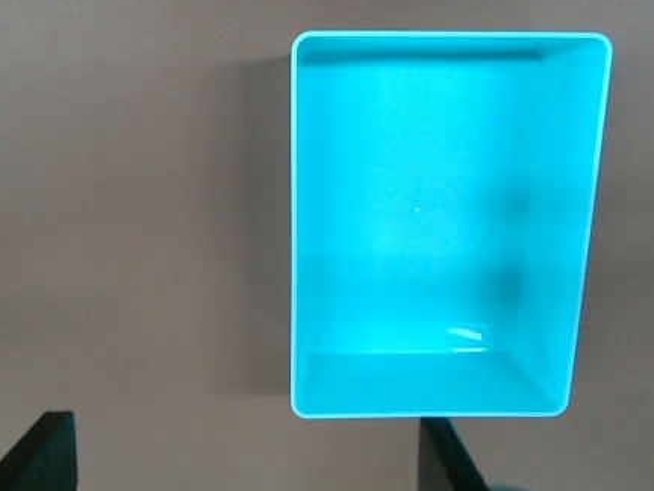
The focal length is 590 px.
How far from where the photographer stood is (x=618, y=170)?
0.517 m

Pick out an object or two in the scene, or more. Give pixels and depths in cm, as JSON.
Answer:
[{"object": "cyan bin", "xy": [448, 382], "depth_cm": 51.3}]

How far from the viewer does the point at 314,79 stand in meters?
0.478

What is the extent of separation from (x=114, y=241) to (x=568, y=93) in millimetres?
395

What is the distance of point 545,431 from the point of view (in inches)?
22.97

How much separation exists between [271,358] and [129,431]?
0.514ft

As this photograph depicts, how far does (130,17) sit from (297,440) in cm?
41.0

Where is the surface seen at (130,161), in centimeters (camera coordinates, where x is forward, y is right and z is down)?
(48.9, -16.8, -7.2)

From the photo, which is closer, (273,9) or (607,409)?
(273,9)

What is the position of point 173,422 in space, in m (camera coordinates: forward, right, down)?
(0.559, -0.147, 0.168)

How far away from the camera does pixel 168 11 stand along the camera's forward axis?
0.458 meters

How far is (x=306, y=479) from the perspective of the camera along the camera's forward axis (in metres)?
0.584

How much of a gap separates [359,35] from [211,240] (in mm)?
217

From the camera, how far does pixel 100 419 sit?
1.817ft

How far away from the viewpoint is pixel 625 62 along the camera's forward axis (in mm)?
492

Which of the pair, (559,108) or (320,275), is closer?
(559,108)

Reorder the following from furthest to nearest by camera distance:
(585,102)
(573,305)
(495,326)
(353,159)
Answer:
(495,326), (353,159), (573,305), (585,102)

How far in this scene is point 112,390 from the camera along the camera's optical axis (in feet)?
1.792
